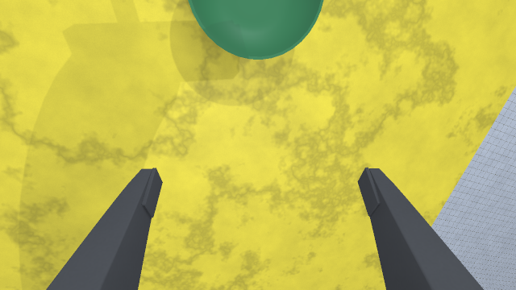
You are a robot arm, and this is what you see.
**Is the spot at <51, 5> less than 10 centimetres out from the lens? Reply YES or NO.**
NO

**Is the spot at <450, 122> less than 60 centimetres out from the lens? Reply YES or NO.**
YES

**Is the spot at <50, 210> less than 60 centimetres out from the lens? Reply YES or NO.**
YES

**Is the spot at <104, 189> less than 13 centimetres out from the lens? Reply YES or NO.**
NO

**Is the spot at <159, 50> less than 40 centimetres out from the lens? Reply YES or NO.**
YES

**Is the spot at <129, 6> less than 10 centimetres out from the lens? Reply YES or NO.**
NO

